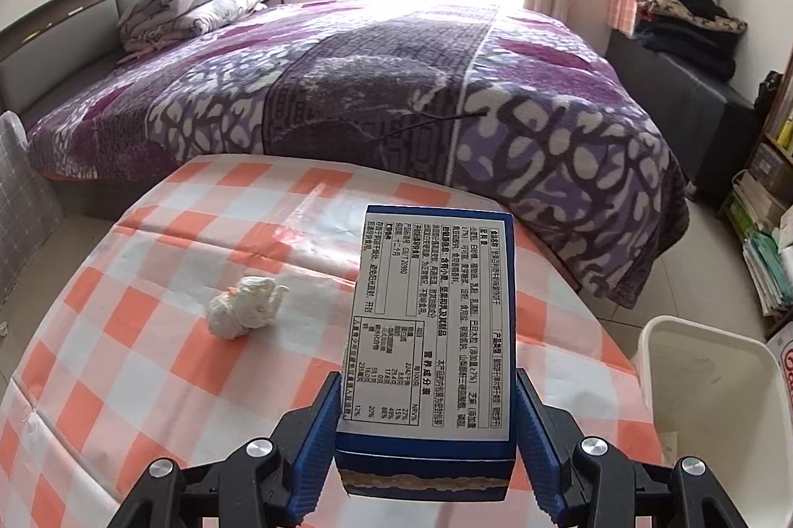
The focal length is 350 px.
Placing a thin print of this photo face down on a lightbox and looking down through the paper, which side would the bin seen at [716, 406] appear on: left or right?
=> left
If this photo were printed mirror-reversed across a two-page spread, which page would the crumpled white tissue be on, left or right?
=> right
